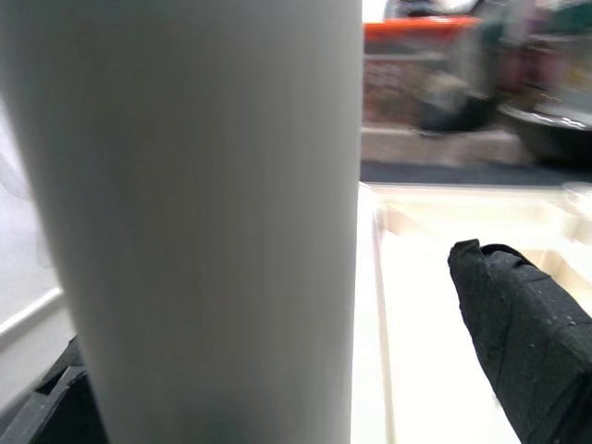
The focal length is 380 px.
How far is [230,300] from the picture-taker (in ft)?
0.147

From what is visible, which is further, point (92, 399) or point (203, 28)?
point (92, 399)

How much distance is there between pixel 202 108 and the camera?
3.8 cm

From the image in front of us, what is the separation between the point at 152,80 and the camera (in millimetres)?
37

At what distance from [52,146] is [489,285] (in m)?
0.082

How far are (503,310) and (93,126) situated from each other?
0.077 m

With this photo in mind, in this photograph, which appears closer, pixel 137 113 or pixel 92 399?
pixel 137 113

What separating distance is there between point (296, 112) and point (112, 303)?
3.2cm

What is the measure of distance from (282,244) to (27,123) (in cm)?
3.2

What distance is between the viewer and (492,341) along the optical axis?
0.078 meters

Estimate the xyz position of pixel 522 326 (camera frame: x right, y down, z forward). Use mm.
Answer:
(42, 20, 70)

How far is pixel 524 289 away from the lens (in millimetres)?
72

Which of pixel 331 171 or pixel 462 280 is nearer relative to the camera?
pixel 331 171

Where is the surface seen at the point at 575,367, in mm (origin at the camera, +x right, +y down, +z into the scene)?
(43, 23, 59)

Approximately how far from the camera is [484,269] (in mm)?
84

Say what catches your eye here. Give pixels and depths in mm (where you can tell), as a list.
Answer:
- background bins [416, 65]
- table leg [195, 213]: 41 mm

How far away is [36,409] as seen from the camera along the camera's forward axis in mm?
60

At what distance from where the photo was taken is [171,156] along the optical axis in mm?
39
